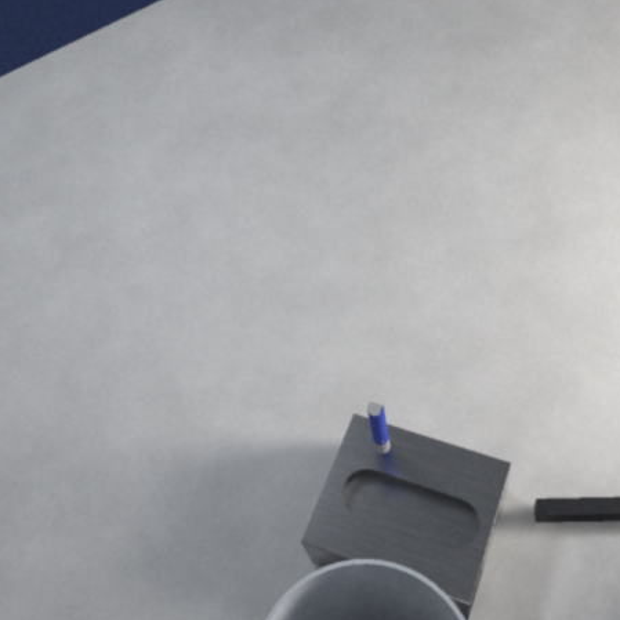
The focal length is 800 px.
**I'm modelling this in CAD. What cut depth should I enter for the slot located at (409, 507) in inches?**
0.4

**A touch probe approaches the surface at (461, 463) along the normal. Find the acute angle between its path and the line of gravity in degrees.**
0

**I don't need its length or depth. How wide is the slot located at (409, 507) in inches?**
1.1

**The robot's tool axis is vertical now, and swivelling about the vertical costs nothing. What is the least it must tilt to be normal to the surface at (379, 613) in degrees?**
86

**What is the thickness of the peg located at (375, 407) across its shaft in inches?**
0.4

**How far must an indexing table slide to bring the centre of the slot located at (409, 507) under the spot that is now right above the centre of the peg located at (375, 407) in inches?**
1.6

